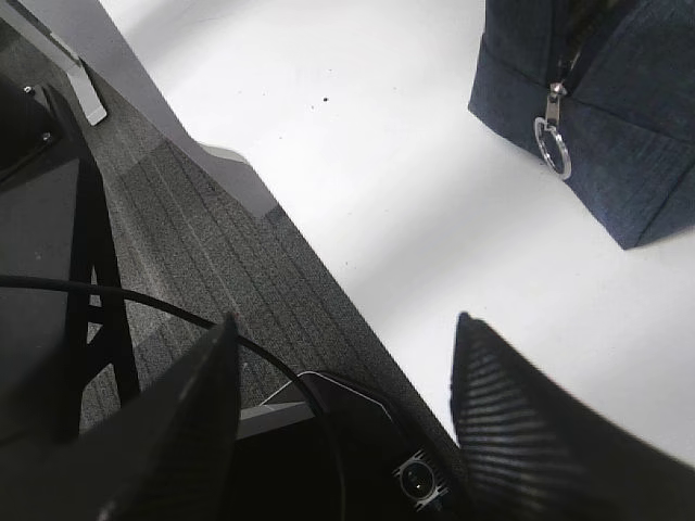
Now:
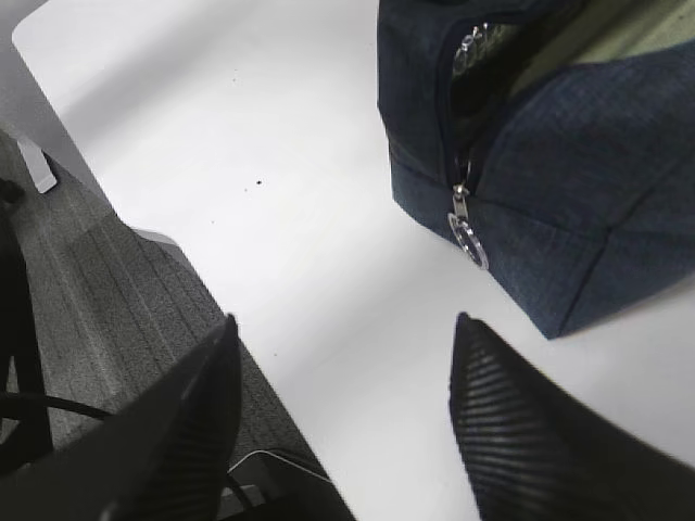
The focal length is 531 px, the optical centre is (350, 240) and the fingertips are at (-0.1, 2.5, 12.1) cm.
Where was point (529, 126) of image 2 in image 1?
[653, 16]
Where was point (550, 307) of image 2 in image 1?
[631, 216]
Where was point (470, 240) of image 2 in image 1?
[556, 145]
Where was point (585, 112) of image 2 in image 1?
out of view
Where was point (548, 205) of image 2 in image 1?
[651, 108]
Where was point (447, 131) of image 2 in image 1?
[559, 18]
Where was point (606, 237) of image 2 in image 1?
out of view
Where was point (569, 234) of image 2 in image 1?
[668, 139]
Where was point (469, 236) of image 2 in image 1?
[557, 141]
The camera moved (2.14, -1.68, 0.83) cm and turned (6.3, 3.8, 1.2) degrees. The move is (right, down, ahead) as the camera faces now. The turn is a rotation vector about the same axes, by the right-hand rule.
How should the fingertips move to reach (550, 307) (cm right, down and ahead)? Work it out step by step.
Same point in image 1: (631, 216)
Lens distortion: small
Without the rotation = (631, 216) rotated by (-6.3, -3.8, -1.2) degrees = (588, 269)
Shift in x = 588 - 550 = 38 px
Pixels from centre = 588 - 350 = 238 px
Depth = (focal length × move right - pixels from centre × move ahead) / shift = (531 × 2.14 - 238 × 0.83) / 38 = (1136.34 - 197.54) / 38 = 938.8 / 38 = 24.7 cm
Right of the camera = (x - centre x) × depth / focal length = (550 - 350) × 24.7 / 531 = 9.3 cm
Down from the camera = (y - centre y) × depth / focal length = (307 - 240) × 24.7 / 531 = 3.1 cm
Offset = (right, down, depth) - fingertips = (9.3, 3.1, 24.7) - (-0.1, 2.5, 12.1) = (9.4, 0.6, 12.6) cm
If I closed now, would that point be between the fingertips? no
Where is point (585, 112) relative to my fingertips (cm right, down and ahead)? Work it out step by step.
Same point in image 1: out of view, so can't triangulate
Depth by eye ≈ 16.7 cm
Right of the camera = (x - centre x) × depth / focal length = (585 - 350) × 16.7 / 531 = 7.4 cm
Down from the camera = (y - centre y) × depth / focal length = (112 - 240) × 16.7 / 531 = -4.0 cm
Offset = (right, down, depth) - fingertips = (7.4, -4.0, 16.7) - (-0.1, 2.5, 12.1) = (7.5, -6.5, 4.6) cm
If I closed now, would that point be between the fingertips? no
